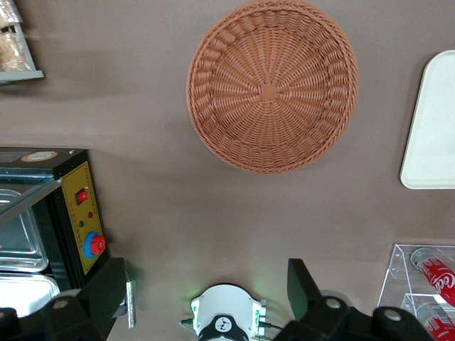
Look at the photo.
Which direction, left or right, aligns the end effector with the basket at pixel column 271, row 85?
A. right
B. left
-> A
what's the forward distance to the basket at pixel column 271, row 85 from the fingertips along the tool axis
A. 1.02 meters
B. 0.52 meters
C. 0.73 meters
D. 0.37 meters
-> D
